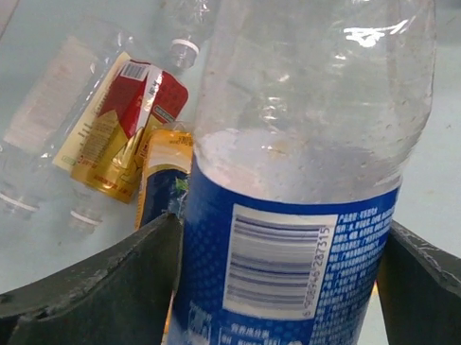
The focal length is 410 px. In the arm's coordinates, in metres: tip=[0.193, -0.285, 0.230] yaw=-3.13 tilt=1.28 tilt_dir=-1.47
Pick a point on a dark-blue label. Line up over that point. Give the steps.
Dark-blue label: pixel (281, 259)
Going straight down, the gripper lands at: (270, 222)
Gap right in the picture ≈ 0.016 m
Gap up in the picture ≈ -0.020 m
Picture right, in the arm's axes = (cos(yaw), sin(yaw)) = (cos(-3.13), sin(-3.13)) = (-1.000, -0.012)
Picture up, in the arm's axes = (-sin(yaw), cos(yaw)) = (0.012, -1.000)
Move = gap right × picture right + gap up × picture up = 0.016 × (-1.000, -0.012) + (-0.020) × (0.012, -1.000) = (-0.016, 0.020) m
Goal = tip + move = (0.193, -0.285) + (-0.016, 0.020) = (0.177, -0.265) m
Length of the move = √((-0.016)² + 0.020²) = 0.026 m
Lined up already (within 0.02 m)? 0.026 ≥ 0.02, so no
